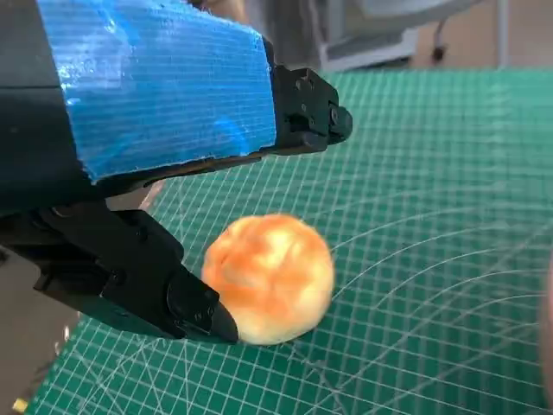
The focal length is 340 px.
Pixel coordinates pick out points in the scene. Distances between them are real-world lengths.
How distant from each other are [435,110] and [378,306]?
0.177 metres

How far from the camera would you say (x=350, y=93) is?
1.046ft

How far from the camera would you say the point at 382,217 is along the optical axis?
0.760 ft

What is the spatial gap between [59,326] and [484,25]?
1542mm

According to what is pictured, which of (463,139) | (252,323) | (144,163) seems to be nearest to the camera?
(144,163)

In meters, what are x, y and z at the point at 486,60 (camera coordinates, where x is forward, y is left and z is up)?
(1.131, -0.714, 0.504)

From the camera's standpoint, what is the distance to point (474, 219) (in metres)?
0.215

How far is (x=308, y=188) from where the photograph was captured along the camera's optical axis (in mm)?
261

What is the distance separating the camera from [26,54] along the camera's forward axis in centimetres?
4.7

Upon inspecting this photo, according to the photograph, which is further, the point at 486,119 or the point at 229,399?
the point at 486,119

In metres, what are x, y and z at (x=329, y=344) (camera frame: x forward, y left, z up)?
(0.191, -0.031, -0.076)

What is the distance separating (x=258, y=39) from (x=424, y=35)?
1461mm

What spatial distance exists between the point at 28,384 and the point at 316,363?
0.189 metres

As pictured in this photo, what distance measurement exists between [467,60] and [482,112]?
110.6 cm

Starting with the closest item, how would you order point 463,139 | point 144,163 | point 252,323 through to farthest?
point 144,163
point 252,323
point 463,139

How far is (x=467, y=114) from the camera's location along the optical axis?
268mm

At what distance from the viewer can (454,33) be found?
4.079ft

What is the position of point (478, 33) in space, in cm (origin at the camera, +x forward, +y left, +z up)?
(121.2, -73.3, 63.7)

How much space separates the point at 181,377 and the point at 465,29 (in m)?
1.496

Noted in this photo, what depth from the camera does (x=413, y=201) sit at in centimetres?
23.3

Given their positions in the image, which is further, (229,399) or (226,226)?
(226,226)

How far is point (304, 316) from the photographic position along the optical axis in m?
0.172

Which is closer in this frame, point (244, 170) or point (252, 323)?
point (252, 323)
